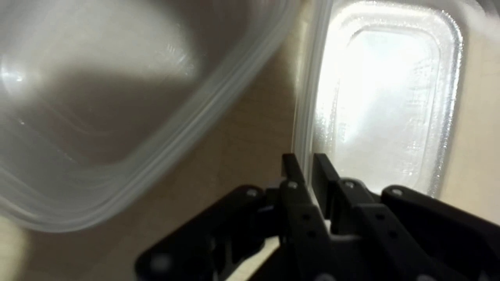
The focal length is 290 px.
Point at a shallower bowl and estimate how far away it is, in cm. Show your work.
Position in the image: (387, 116)
Edges: (306, 79), (457, 103)
Span in the image = √((457 - 306)² + (103 - 79)²) = 153 px
Real span ≈ 12.5 cm
Distance from the camera = focal length · real span / span in the image = 290 · 12.5 / 153 = 23.7 cm
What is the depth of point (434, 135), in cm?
23.3
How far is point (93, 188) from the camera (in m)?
0.208
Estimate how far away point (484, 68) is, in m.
0.228
